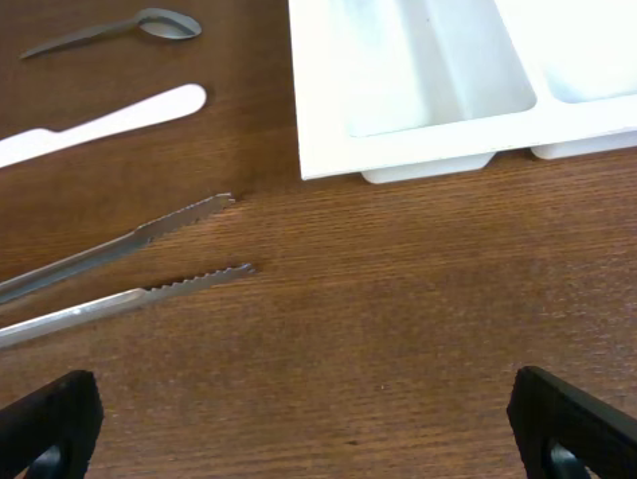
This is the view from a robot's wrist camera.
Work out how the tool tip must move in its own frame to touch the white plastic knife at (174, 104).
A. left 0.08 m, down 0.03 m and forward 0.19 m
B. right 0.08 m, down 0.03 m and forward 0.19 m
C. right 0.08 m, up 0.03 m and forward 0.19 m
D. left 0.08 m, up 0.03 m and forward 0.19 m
D
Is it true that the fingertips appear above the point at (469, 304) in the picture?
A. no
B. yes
A
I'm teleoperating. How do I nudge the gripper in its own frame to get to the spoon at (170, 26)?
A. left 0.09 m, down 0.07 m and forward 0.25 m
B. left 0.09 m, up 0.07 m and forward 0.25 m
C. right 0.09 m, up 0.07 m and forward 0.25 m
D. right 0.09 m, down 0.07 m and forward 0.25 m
B
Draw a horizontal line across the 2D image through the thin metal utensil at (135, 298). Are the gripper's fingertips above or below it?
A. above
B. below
B
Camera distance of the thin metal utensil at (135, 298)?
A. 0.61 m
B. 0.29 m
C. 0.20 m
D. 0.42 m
C
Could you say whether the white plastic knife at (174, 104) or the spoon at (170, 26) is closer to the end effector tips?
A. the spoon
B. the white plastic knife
B
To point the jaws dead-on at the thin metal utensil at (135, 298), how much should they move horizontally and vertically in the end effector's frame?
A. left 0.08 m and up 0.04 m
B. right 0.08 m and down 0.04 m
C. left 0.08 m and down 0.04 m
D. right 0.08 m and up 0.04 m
C
